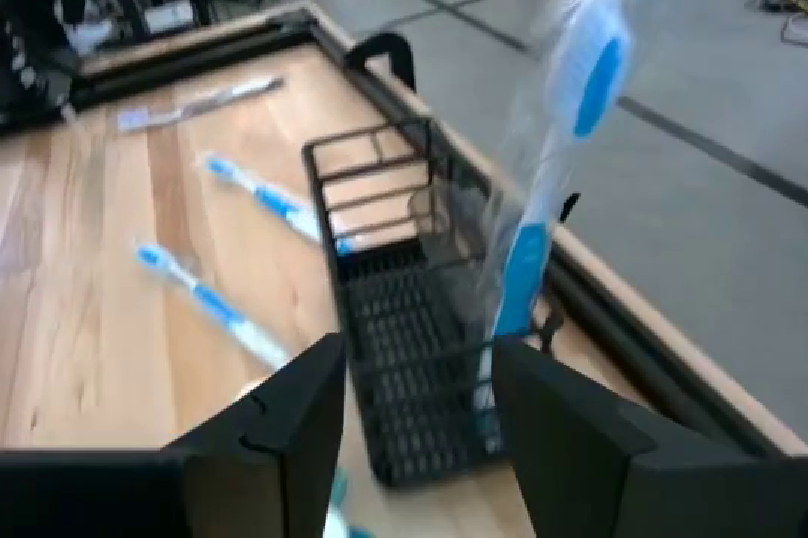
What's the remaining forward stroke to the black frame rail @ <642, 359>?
About 11.0 centimeters
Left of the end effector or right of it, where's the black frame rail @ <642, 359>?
Right
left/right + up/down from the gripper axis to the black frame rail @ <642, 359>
12.1 centimeters to the right / 6.8 centimeters down
